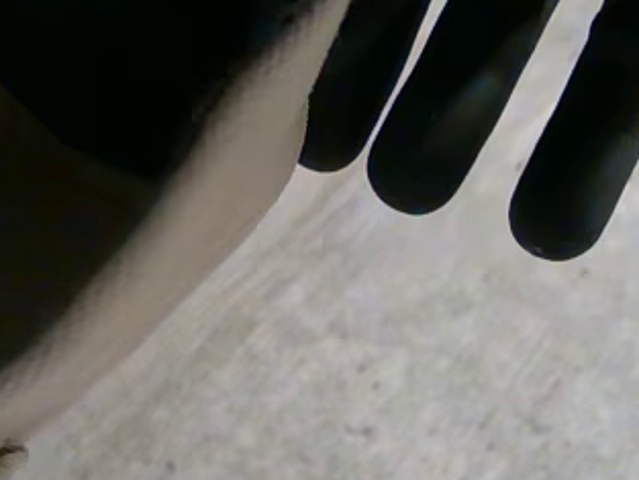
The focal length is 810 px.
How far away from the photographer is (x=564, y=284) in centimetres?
79.8

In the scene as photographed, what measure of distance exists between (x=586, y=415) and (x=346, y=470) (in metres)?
0.23

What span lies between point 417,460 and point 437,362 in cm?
9.4

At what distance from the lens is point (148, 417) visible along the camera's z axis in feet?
2.50

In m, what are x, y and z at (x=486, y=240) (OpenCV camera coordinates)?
(0.169, 0.000, 0.817)

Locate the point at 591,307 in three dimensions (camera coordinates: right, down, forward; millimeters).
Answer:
(266, 66, 790)

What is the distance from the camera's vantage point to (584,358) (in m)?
0.77

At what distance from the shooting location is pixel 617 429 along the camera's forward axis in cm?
74.7

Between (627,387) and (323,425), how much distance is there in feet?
0.95

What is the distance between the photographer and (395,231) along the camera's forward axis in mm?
823

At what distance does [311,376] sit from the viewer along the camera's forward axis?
0.77 metres

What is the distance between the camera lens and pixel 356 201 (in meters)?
0.83

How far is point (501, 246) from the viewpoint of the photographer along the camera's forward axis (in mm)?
815

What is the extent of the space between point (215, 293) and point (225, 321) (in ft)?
0.10

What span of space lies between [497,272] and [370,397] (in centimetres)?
17.8

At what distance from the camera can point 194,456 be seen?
747mm

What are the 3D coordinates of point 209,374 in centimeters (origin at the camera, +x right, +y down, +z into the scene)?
(-10.6, 12.9, 77.4)
